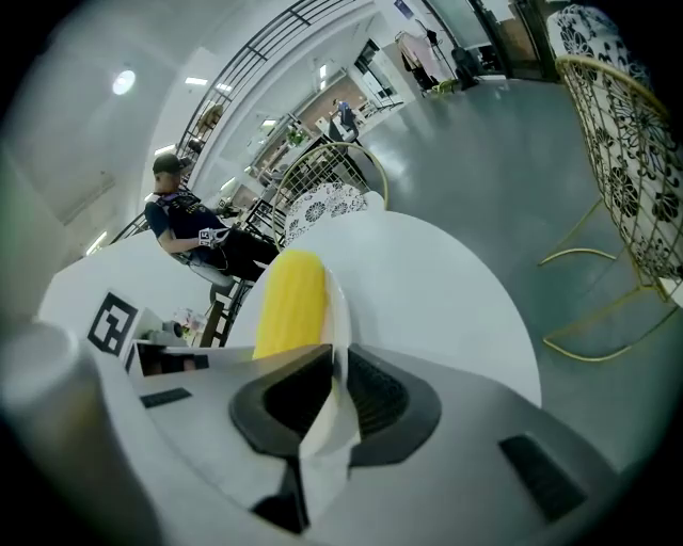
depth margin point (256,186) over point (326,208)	3344 mm
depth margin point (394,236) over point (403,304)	38 mm
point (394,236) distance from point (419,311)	82 mm
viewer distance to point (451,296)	97 mm
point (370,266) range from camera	163 mm
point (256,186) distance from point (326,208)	4583 mm
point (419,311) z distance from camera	108 mm
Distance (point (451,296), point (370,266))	83 mm
